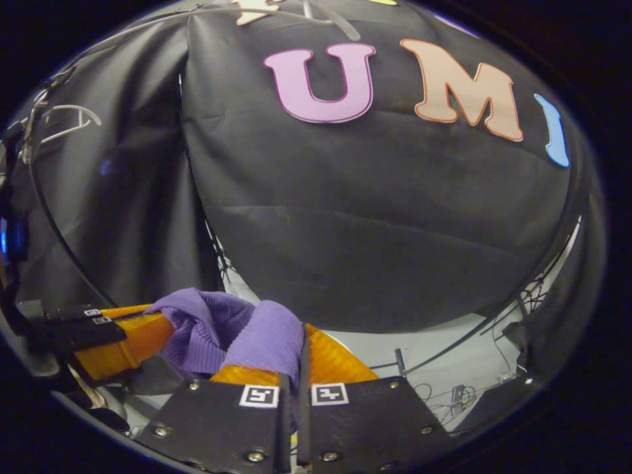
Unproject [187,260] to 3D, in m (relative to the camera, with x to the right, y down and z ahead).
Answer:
(-0.490, 0.100, 0.686)

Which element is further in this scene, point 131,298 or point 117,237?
point 131,298

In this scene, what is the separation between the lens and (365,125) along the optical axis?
47.1 cm

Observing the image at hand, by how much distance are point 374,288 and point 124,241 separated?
961 mm

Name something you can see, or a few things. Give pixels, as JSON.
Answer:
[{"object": "bare white hanger", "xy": [62, 119]}, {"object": "garment", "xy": [226, 330]}]

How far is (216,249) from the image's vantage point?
2.735 ft

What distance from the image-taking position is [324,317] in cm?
94.0

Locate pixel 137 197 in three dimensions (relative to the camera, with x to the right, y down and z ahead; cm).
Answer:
(-56.7, -15.4, 47.6)

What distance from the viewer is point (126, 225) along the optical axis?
490mm

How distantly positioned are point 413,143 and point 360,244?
0.390 metres

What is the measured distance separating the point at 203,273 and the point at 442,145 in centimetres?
97.9

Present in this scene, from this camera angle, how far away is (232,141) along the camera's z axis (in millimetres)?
574

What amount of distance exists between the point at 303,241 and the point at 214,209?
369 mm

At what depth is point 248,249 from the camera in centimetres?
80.5

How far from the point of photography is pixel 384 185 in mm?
556

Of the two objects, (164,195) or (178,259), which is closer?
(164,195)

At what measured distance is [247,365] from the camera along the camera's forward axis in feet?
0.256
